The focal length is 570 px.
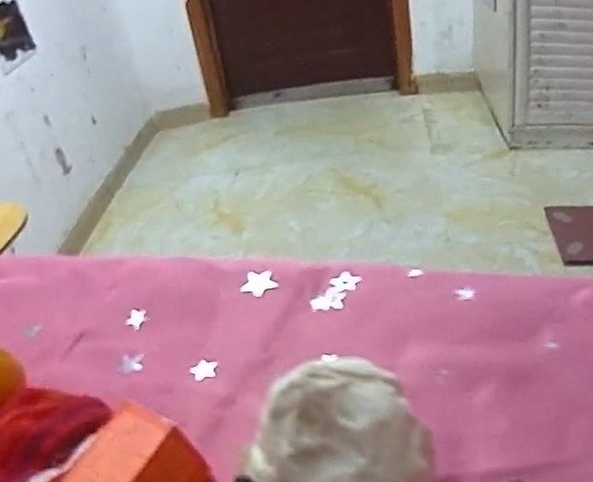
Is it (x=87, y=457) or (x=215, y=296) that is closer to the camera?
(x=87, y=457)

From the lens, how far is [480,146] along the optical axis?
1899 millimetres

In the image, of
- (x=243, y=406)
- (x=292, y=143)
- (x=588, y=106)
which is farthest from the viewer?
(x=292, y=143)

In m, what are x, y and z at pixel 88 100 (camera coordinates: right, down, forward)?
(-0.786, -0.553, 2.012)

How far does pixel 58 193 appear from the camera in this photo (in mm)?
1764

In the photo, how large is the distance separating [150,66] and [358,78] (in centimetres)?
92.4

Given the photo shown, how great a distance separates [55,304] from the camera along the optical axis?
0.933 ft

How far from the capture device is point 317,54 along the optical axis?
7.861 feet

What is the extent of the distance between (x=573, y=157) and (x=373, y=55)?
3.248 feet

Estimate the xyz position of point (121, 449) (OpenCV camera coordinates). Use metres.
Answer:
(-0.058, 0.064, 0.167)

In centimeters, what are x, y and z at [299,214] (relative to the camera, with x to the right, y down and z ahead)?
(0.9, -8.2, 174.2)

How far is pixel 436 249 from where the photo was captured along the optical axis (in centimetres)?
147.9

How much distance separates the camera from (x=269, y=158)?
6.844ft

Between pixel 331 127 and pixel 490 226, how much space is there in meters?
0.889

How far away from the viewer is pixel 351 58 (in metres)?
2.384

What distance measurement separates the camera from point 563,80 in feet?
5.533

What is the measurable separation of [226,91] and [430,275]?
238.7 centimetres

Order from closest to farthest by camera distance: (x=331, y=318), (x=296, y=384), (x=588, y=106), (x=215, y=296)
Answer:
(x=296, y=384)
(x=331, y=318)
(x=215, y=296)
(x=588, y=106)

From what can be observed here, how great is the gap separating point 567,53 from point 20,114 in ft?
5.590

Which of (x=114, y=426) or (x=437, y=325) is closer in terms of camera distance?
(x=114, y=426)

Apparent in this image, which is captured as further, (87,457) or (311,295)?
(311,295)

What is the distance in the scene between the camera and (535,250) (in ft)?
4.609

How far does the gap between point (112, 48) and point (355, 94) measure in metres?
1.067
